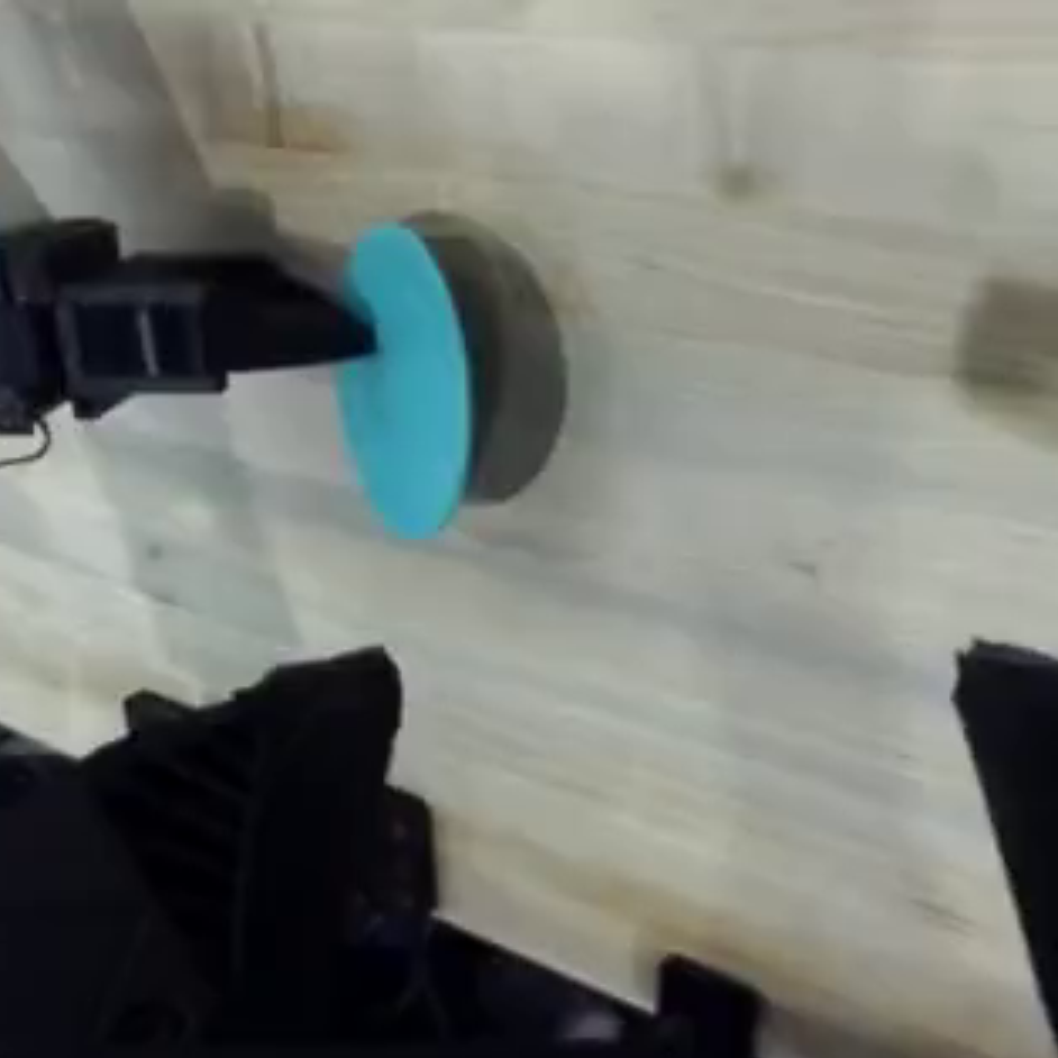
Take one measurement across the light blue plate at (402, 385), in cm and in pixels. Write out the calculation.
Real size ≈ 11.5 cm
Edge pixels: (406, 227), (406, 537)
Size in pixels = 537 − 227 = 310 px
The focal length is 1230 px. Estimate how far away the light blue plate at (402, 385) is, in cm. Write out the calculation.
Distance from the camera = focal length × real size / size in pixels = 1230 × 11.5 / 310 = 45.6 cm
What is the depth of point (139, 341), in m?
0.428
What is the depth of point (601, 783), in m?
0.519
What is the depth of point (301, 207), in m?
0.482
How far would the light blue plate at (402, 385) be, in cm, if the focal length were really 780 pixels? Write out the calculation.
Distance from the camera = focal length × real size / size in pixels = 780 × 11.5 / 310 = 28.9 cm
